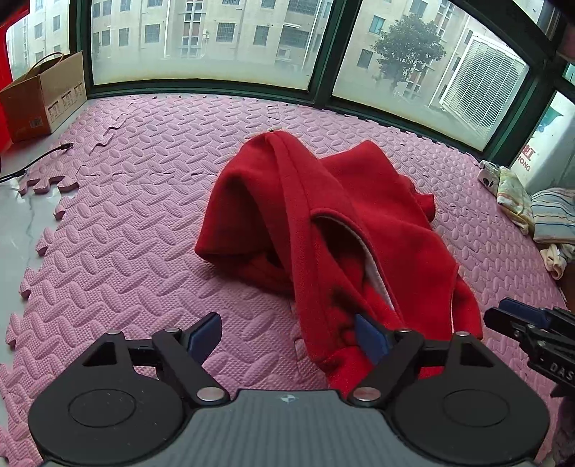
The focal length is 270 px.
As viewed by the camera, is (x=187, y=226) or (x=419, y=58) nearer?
(x=187, y=226)

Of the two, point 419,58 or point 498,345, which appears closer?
point 498,345

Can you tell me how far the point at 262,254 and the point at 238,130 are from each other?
0.873ft

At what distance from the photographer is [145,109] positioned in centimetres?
39.9

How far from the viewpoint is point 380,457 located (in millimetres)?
39

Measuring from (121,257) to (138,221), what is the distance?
49mm

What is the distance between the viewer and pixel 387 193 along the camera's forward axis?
294 millimetres

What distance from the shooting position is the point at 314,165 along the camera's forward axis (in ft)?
0.61

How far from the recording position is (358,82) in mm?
536

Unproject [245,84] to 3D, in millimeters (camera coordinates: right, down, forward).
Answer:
(-101, -388, 523)

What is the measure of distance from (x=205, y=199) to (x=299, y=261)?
185 millimetres

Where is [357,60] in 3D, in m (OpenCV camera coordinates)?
(0.160, -0.448, 0.487)

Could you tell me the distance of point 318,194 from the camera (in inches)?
6.69

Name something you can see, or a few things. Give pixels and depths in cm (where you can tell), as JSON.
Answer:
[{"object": "cardboard box", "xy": [43, 97]}, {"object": "green-framed window", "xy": [323, 90]}, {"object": "crumpled red garment", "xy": [323, 223], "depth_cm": 16.6}]

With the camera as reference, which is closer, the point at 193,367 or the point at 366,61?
the point at 193,367

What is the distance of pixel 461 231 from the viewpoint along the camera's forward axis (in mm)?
366

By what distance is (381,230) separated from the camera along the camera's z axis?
23.9 cm

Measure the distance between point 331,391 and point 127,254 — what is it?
23.7cm
